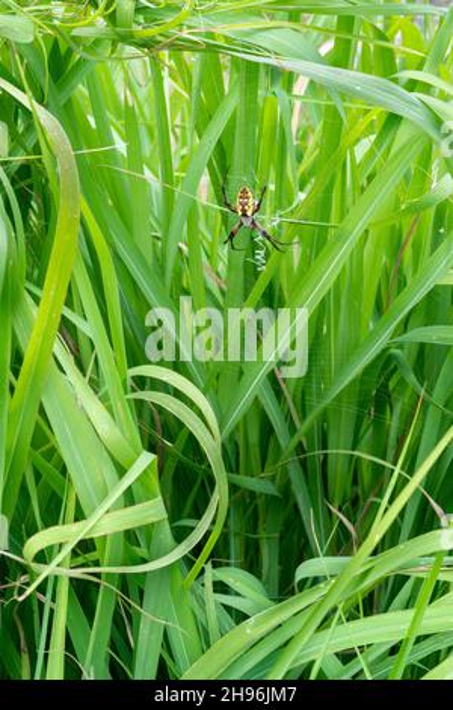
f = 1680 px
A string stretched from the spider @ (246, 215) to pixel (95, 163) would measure 11 centimetres.
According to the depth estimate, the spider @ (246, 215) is 117 centimetres from the camera.
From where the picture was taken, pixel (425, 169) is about 121 centimetres away.
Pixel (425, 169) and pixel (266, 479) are 25 centimetres apart.
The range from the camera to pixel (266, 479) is 121 centimetres.
